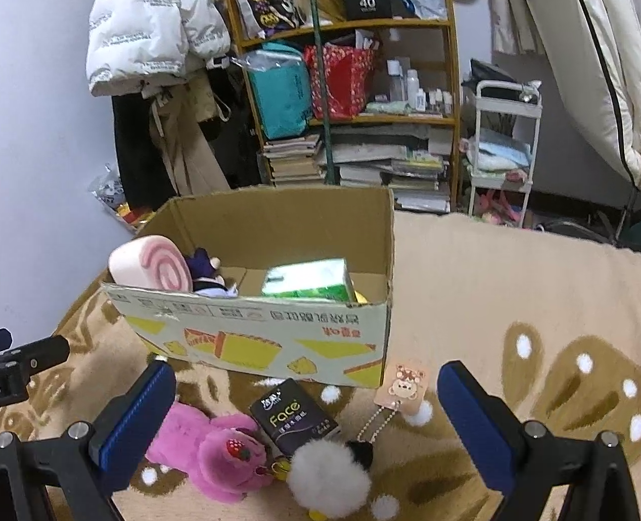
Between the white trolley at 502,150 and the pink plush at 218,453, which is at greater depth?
the white trolley
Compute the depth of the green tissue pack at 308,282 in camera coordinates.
~0.190 meters
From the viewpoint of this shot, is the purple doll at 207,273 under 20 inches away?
yes
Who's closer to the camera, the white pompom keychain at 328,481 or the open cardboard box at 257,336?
the white pompom keychain
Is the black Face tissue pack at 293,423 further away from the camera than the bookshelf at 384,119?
no
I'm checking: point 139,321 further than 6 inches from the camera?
yes
